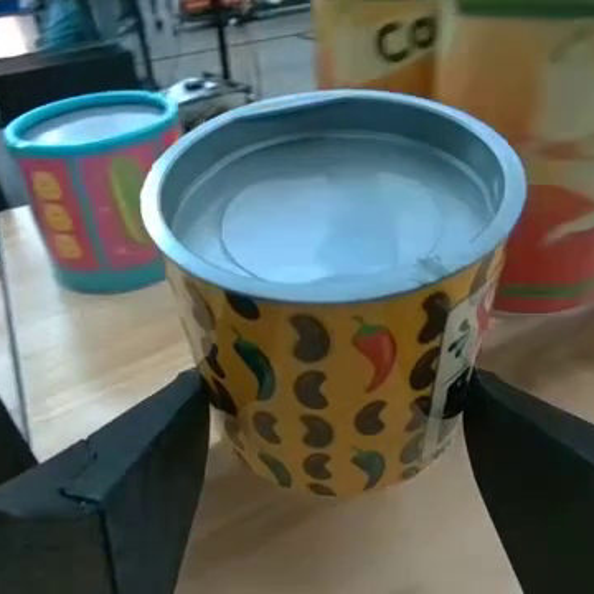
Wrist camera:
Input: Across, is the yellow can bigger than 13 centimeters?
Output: No.
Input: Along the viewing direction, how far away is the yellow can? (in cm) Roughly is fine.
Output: Approx. 7 centimeters.
